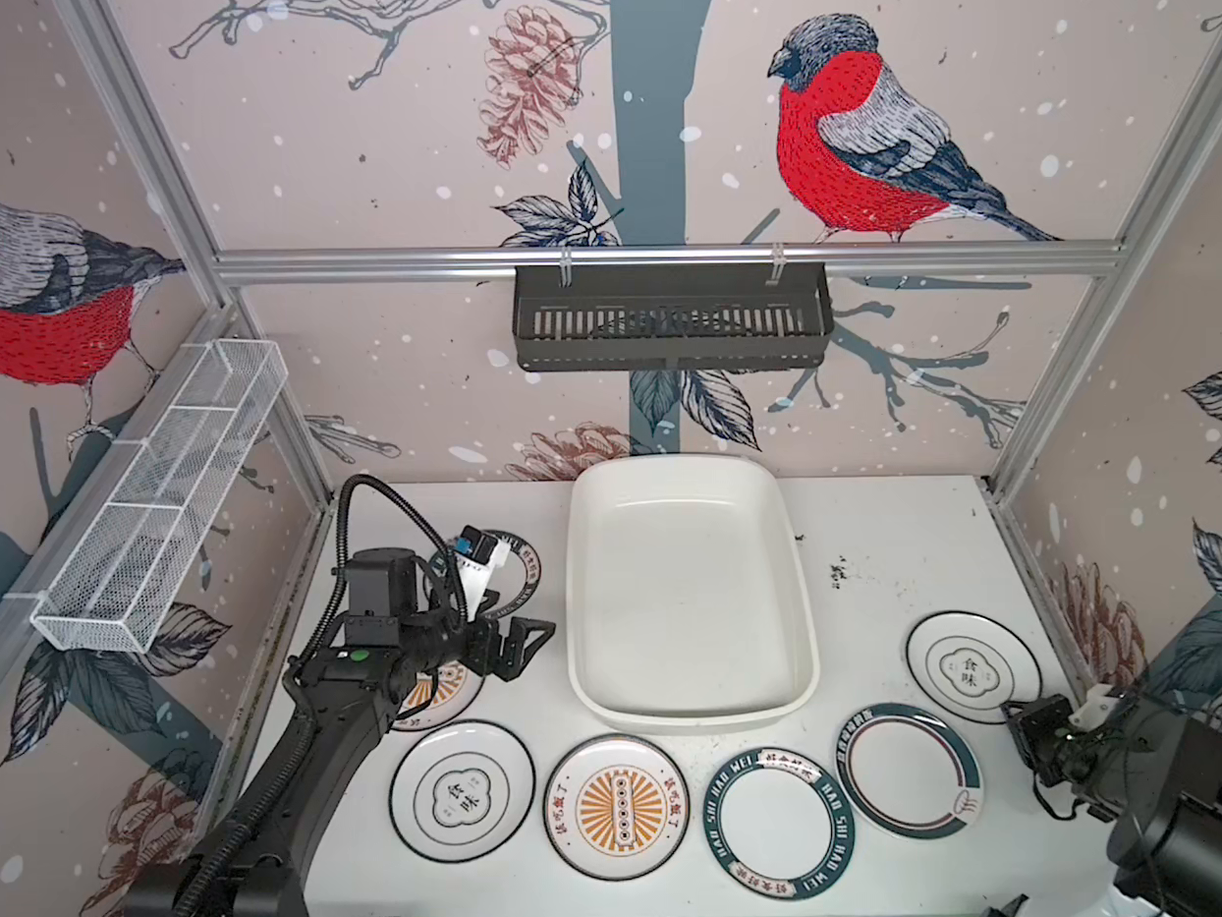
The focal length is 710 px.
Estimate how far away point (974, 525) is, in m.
1.186
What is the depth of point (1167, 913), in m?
0.489
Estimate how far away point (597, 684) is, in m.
0.976
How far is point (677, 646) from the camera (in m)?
1.020
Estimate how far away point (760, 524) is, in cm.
115.8
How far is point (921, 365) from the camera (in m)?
1.100
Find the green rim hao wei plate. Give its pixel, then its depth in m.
(779, 822), 0.864 m
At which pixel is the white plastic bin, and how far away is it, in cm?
(691, 610), 105.8 cm
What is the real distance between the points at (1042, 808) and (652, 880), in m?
0.446
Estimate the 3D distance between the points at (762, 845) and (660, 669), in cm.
25.6
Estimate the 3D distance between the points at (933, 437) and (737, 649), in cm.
52.6
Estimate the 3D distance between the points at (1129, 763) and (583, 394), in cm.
84.9
